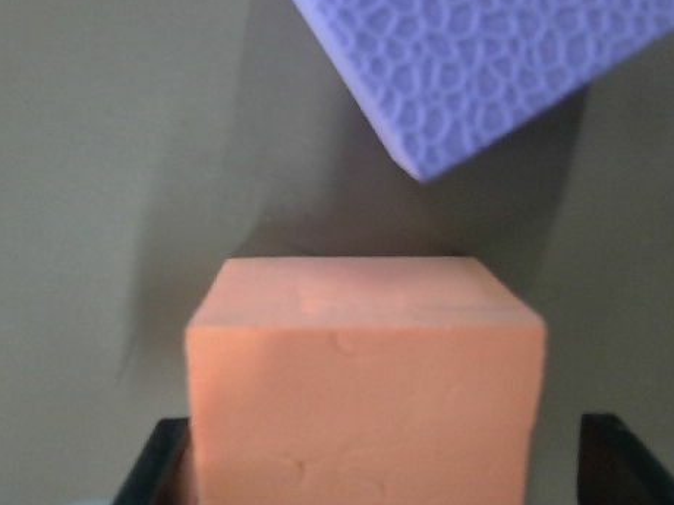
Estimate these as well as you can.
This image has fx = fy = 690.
What three-part shift, in the hand's frame, reaches the purple block?
[A] right: 1 centimeter / up: 8 centimeters / back: 4 centimeters
[B] right: 1 centimeter / down: 8 centimeters / back: 4 centimeters
Answer: A
